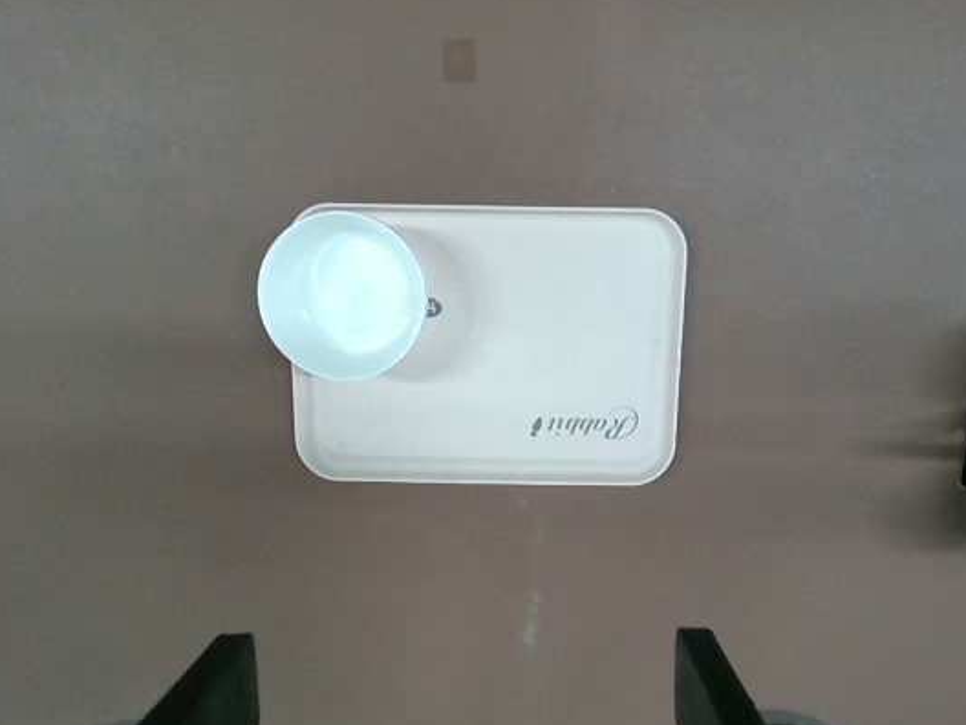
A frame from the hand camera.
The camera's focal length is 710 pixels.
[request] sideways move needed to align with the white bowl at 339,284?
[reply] 12.3 cm left
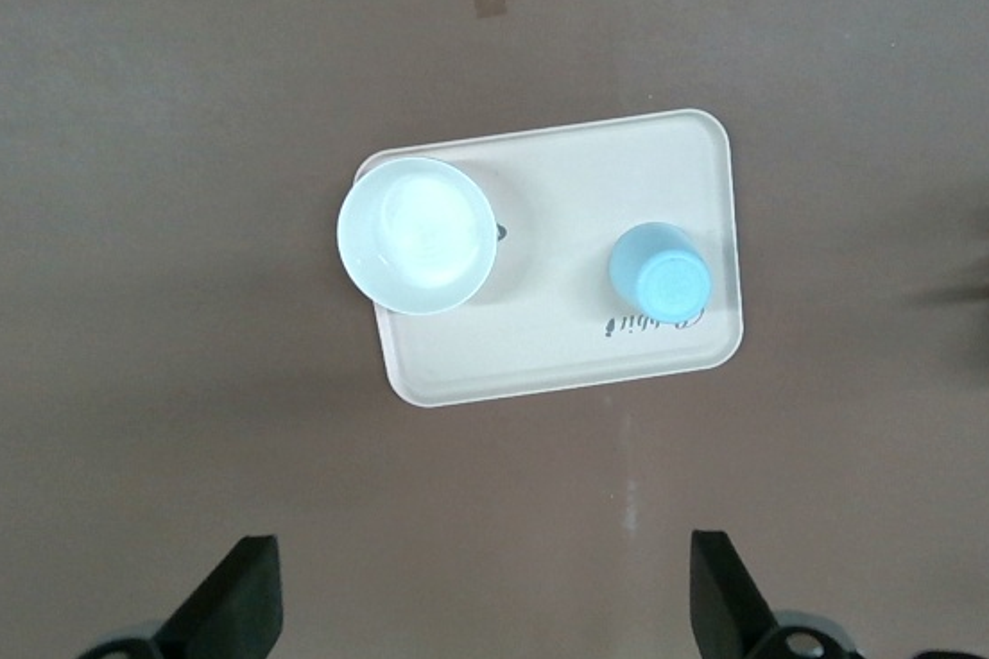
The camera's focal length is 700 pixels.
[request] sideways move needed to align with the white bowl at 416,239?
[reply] 8.4 cm left
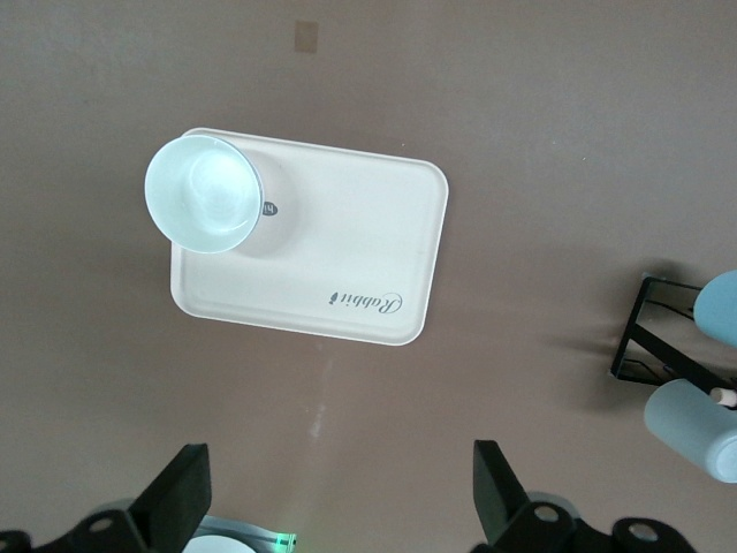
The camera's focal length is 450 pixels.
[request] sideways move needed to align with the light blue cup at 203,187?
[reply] 17.7 cm left
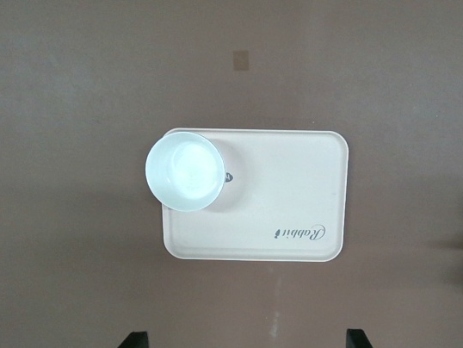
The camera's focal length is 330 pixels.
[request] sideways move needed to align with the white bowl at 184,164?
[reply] 12.8 cm left
